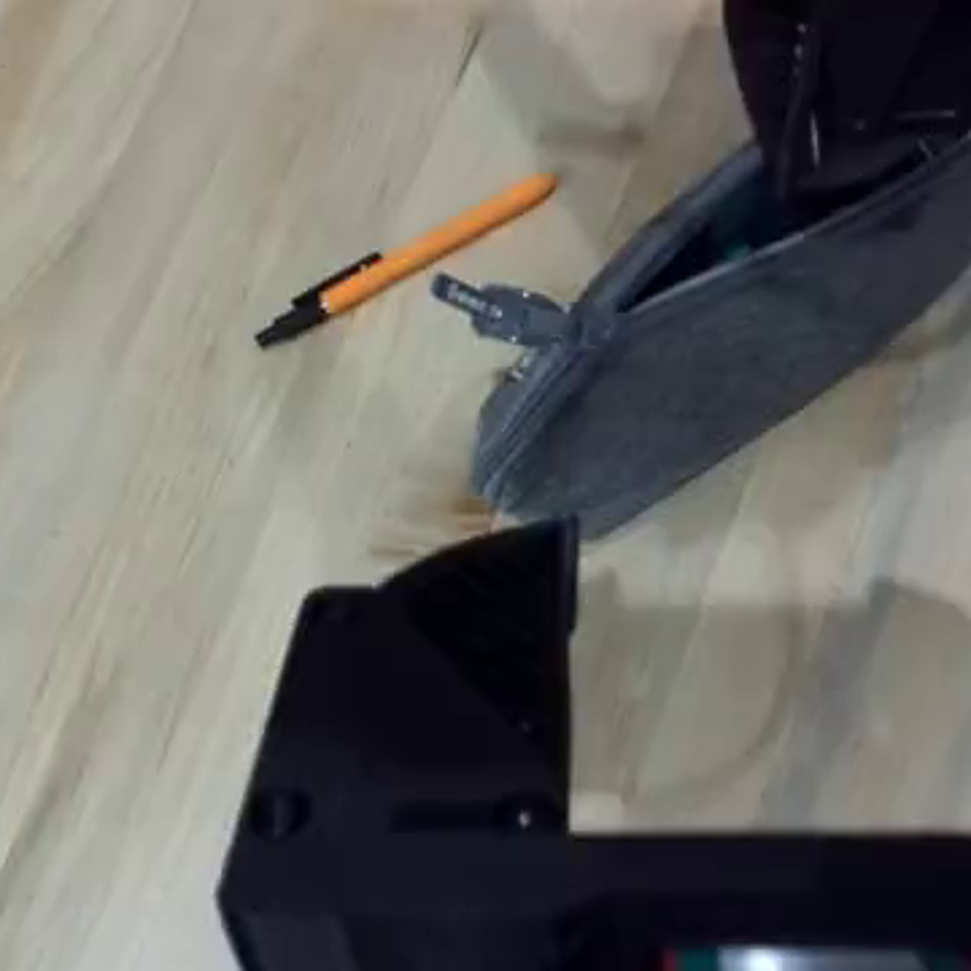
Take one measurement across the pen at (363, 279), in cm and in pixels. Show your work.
True span ≈ 14.5 cm
Opposite edges: (256, 339), (551, 176)
Apparent span = sqrt((551 - 256)^2 + (339 - 176)^2) = 337 px
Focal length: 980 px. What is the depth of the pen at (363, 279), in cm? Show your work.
Distance = focal length * true span / apparent span = 980 * 14.5 / 337 = 42.2 cm
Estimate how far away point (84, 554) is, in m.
0.421
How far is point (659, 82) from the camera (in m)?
0.434
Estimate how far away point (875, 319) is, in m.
0.371
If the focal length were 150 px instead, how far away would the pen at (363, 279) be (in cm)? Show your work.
Distance = focal length * true span / apparent span = 150 * 14.5 / 337 = 6.5 cm
